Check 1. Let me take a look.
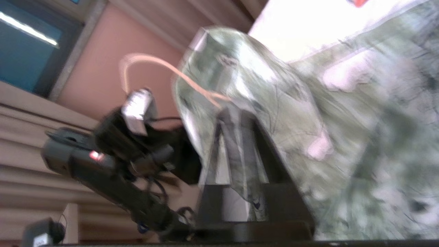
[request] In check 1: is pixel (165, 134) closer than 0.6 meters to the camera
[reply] yes
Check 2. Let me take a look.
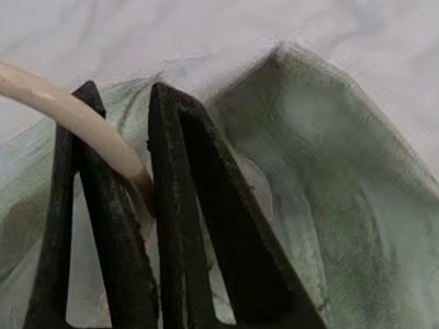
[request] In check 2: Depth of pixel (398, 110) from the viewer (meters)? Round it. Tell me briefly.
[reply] The camera is 0.6 meters from pixel (398, 110).
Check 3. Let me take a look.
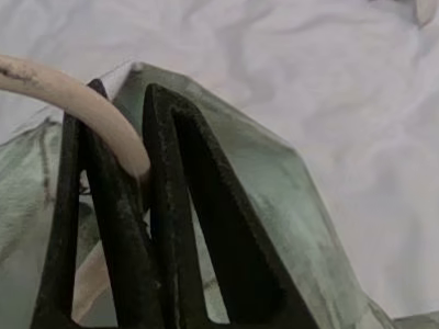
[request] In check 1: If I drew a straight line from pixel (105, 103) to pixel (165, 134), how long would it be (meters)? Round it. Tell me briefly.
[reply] Roughly 1.4 meters in a straight line.
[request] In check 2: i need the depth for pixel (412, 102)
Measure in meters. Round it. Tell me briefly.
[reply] Approximately 0.6 meters.
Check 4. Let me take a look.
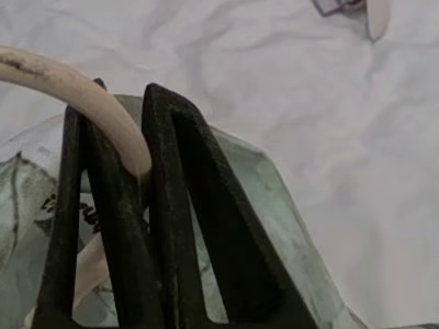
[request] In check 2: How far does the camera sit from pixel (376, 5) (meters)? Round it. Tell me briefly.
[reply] I'd estimate 0.6 meters.
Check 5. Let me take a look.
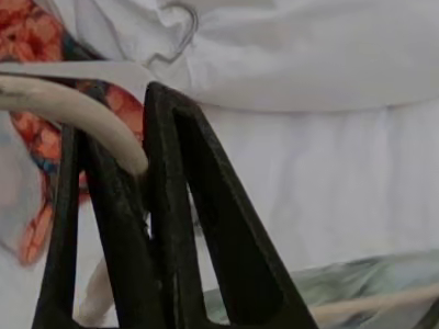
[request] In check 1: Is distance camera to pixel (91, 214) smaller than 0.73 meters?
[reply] no
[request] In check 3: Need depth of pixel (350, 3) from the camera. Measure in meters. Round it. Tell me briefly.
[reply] I'd estimate 0.7 meters.
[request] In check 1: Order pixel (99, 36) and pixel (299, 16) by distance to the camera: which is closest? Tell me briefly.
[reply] It looks like pixel (299, 16) is nearer.
